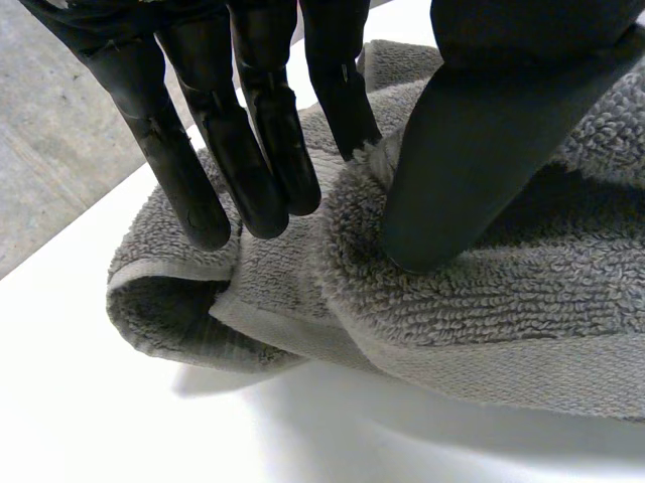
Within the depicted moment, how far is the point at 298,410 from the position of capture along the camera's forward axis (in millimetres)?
271

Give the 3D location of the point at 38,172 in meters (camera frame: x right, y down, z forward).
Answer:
(-0.445, -0.113, 0.612)

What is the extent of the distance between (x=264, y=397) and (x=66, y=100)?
612 mm

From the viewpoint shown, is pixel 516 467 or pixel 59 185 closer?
pixel 516 467

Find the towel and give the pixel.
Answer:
[484,292]

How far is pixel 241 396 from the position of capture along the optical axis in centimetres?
28.9

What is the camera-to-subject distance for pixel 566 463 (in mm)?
211

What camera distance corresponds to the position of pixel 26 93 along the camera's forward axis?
592mm

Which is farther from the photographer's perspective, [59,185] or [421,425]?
[59,185]

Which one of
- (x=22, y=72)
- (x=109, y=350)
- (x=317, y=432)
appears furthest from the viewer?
(x=22, y=72)

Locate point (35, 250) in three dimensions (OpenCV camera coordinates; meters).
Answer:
(-0.453, 0.008, 0.617)

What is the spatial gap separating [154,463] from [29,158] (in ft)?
1.813

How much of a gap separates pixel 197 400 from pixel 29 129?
55.2cm

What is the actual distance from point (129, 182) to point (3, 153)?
0.172m

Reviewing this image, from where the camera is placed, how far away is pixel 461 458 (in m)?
0.226

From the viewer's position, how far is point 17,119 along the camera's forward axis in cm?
58.7

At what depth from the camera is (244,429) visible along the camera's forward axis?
0.885 feet

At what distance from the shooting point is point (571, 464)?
0.690 ft
